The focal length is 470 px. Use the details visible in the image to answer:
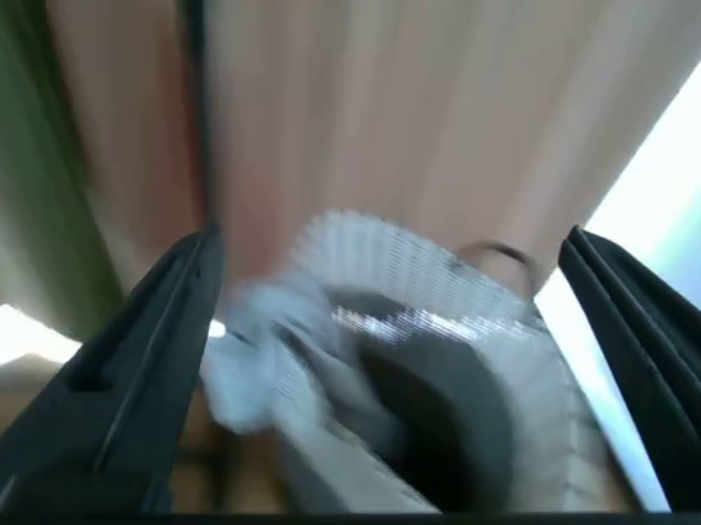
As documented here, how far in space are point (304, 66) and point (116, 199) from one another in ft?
1.27

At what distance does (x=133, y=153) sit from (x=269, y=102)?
0.757ft

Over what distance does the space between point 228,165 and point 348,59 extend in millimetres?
264

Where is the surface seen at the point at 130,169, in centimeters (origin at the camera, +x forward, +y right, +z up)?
(77.6, -35.7, 15.1)

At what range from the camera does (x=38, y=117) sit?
0.68 metres

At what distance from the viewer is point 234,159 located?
2.636 feet

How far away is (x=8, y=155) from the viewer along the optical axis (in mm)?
706

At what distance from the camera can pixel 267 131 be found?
2.578 ft

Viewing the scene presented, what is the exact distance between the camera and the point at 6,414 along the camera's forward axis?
2.746 ft

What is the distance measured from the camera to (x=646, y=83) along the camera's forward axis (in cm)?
79.5

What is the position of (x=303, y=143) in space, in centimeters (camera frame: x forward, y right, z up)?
(82.0, -8.1, 20.5)

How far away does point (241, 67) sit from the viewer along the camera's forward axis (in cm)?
69.5

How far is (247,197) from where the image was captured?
86.9 cm

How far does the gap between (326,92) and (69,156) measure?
40.9 centimetres

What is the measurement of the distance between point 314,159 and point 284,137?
7.0 centimetres

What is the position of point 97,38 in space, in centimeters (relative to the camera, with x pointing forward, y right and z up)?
(62.1, -33.1, 29.3)

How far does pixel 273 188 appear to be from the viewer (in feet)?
2.84

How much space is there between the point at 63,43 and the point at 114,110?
0.347ft
